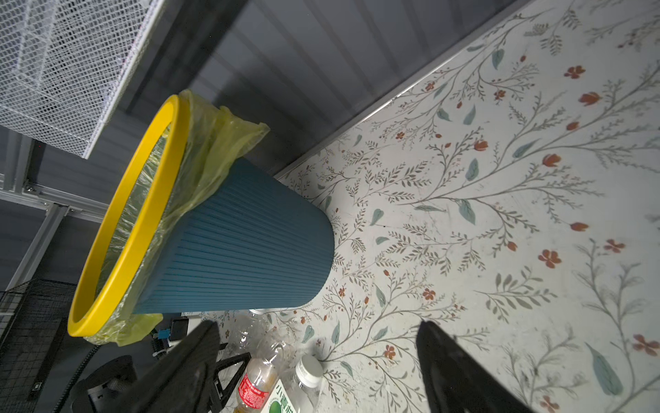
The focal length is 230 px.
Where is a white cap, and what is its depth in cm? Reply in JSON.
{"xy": [308, 367], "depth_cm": 34.4}
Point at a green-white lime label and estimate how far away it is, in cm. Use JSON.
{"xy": [280, 396], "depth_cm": 34.9}
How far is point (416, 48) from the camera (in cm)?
41.9
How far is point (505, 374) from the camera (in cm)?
23.3
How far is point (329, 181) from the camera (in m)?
0.495
